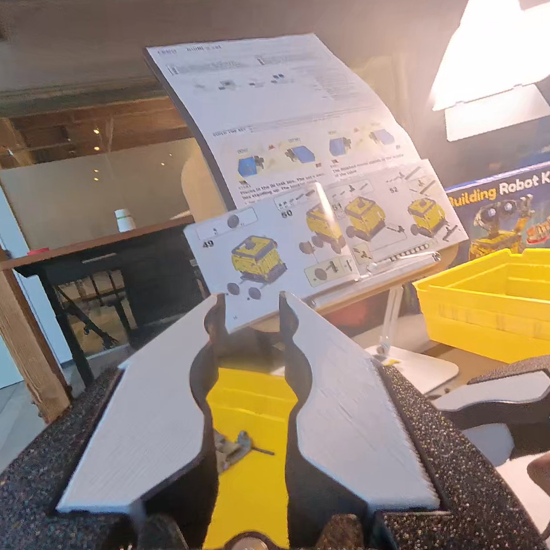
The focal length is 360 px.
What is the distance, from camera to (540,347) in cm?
43.3

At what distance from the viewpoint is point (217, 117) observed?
0.481m

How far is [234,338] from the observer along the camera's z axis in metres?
1.466

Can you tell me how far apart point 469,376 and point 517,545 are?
1.583ft

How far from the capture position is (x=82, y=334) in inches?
147.35

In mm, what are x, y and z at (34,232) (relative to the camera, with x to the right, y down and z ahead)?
(-2280, -362, 3366)

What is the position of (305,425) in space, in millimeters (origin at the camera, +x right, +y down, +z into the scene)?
(7, 34, 74)

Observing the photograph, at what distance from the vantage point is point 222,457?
0.385 meters

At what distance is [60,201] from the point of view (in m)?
3.477

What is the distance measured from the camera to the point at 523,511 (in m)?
0.058

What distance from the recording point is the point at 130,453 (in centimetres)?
6.5

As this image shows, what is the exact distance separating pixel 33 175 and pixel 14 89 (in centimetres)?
66.5

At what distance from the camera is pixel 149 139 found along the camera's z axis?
3.955 meters

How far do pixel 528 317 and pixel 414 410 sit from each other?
0.446 m

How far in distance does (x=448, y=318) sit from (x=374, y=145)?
0.275 m

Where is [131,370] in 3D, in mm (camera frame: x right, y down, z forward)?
(-38, 26, 89)

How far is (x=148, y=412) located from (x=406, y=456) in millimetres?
56

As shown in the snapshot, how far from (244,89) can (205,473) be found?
1.790 feet
